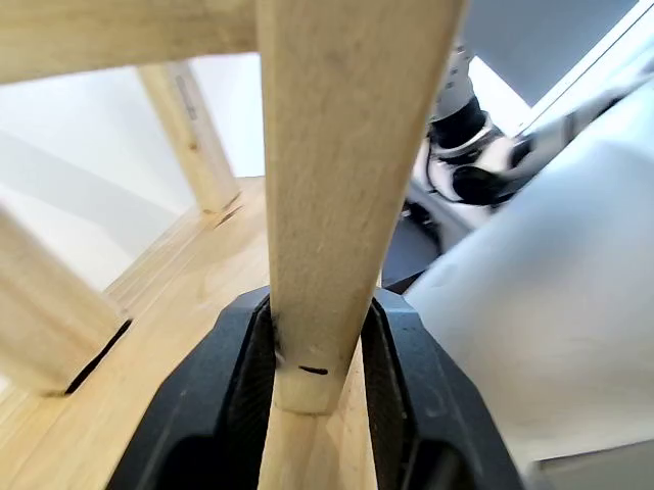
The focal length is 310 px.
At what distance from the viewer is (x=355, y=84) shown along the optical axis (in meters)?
0.048

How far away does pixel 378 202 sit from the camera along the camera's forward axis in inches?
2.29

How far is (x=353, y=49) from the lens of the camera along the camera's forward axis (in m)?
0.046

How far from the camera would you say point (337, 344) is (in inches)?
3.31

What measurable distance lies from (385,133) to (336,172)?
0.010 metres

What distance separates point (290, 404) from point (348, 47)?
0.357ft

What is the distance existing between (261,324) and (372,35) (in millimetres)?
60

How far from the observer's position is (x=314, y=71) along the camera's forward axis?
4.7 cm

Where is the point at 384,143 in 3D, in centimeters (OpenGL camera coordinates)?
(1.0, 2.1, -5.3)

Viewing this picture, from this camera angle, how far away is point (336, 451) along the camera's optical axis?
110 mm

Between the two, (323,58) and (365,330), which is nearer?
(323,58)

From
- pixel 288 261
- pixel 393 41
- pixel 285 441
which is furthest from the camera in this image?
pixel 285 441

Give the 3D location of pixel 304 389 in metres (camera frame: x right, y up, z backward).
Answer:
(-0.008, -0.042, -0.106)

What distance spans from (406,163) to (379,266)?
2.3 centimetres

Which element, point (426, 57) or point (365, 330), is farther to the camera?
point (365, 330)

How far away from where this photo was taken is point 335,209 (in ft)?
0.195

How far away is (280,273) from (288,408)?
0.067 m

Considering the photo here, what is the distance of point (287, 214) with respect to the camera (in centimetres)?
6.2

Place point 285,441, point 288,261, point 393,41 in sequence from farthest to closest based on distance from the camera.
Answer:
point 285,441 → point 288,261 → point 393,41

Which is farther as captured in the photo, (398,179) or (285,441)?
(285,441)

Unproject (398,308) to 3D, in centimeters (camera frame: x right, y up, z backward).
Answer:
(1.7, -1.0, -7.6)

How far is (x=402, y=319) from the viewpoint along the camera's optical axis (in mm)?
71

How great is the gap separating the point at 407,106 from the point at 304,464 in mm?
112
